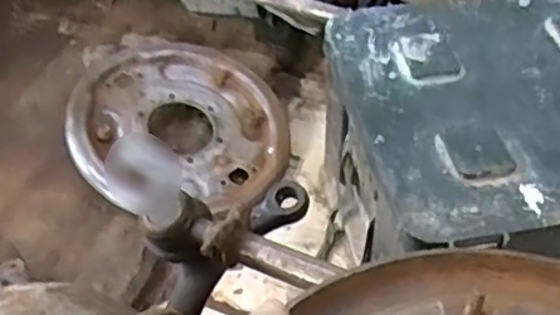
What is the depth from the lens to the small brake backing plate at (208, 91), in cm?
100.0
